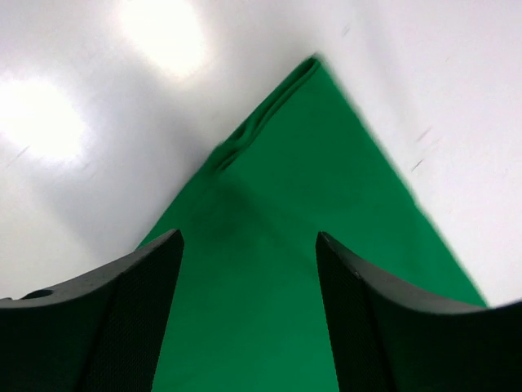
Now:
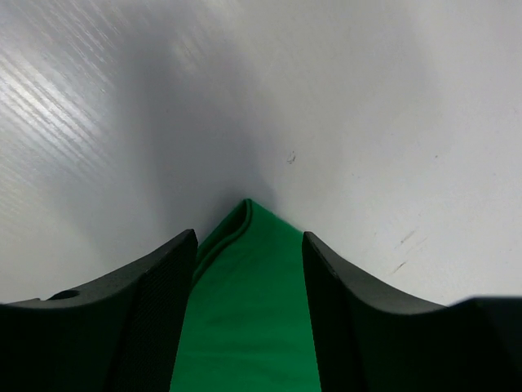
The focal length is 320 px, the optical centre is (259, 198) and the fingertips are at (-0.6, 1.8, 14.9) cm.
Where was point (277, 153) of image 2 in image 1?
[335, 22]
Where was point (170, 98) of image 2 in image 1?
out of view
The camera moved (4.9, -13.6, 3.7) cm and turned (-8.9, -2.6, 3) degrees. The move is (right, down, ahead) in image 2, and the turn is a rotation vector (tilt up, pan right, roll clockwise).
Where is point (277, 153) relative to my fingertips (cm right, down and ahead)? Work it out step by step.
Match in image 1: (335, 22)
Lens distortion: small
Without the rotation = (335, 22) rotated by (8.9, 2.6, -3) degrees = (348, -57)
Disparity in y = -57 - 153 = -210 px
Pixels from centre = -57 - 198 = -255 px
Depth = (focal length * move down - pixels from centre * move ahead) / disparity = (320 * (-13.6) - (-255) * 3.7) / (-210) = (-4352 - (-943.5)) / (-210) = -3408.5 / (-210) = 16.2 cm
Right of the camera = (x - centre x) * depth / focal length = (277 - 259) * 16.2 / 320 = 0.9 cm
Down from the camera = (y - centre y) * depth / focal length = (153 - 198) * 16.2 / 320 = -2.3 cm
From the fingertips = (right, down, depth) - fingertips = (0.9, -2.3, 16.2) - (-0.6, 1.8, 14.9) = (1.5, -4.1, 1.3) cm
Between the fingers? no
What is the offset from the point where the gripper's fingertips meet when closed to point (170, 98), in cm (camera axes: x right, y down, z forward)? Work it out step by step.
Match in image 1: out of view, so can't triangulate
Depth by eye ~ 14.0 cm
Right of the camera = (x - centre x) * depth / focal length = (170 - 259) * 14.0 / 320 = -3.9 cm
Down from the camera = (y - centre y) * depth / focal length = (98 - 198) * 14.0 / 320 = -4.4 cm
From the fingertips = (right, down, depth) - fingertips = (-3.9, -4.4, 14.0) - (-0.6, 1.8, 14.9) = (-3.3, -6.2, -0.9) cm
Between the fingers? no
